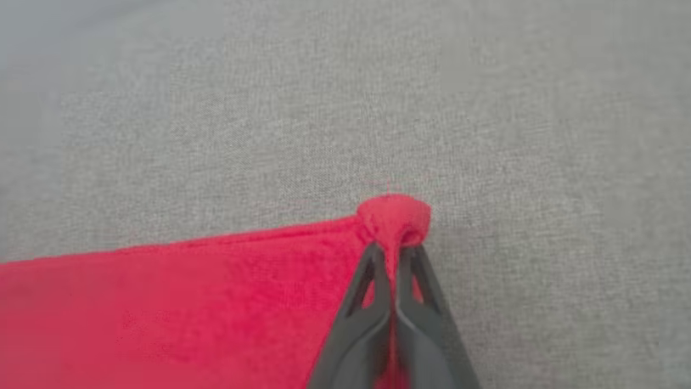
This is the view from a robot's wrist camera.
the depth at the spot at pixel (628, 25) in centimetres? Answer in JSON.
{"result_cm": 15.4}
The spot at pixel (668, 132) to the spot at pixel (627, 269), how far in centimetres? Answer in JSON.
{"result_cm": 5.1}
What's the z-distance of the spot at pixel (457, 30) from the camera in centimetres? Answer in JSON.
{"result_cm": 18.4}
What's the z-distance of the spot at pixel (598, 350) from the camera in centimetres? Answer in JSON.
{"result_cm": 11.8}
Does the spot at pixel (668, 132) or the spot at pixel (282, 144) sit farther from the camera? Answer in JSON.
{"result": "spot at pixel (282, 144)"}
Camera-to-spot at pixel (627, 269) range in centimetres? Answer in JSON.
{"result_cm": 12.3}
